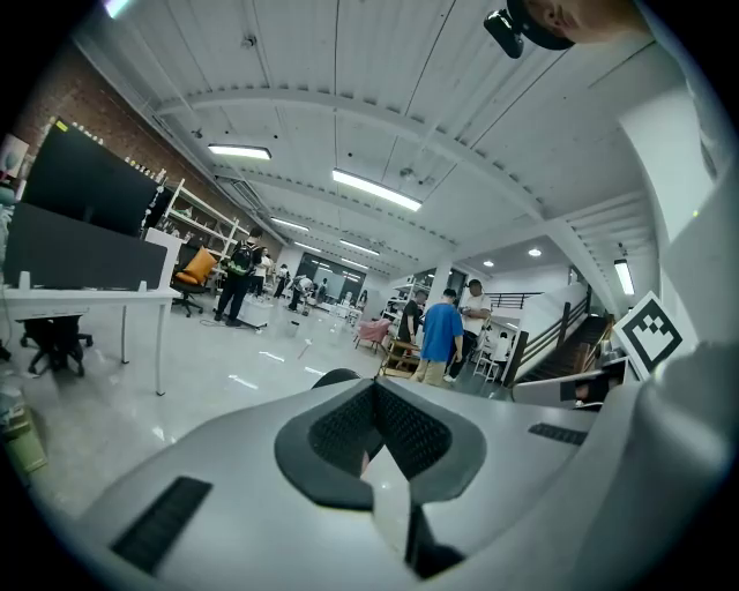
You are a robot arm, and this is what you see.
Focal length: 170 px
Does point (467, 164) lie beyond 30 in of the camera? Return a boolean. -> true
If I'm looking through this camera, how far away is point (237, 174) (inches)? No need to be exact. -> That's 112 in.
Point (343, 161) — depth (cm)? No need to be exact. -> Somewhere near 218 cm.
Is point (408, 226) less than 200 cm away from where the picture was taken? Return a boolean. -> false
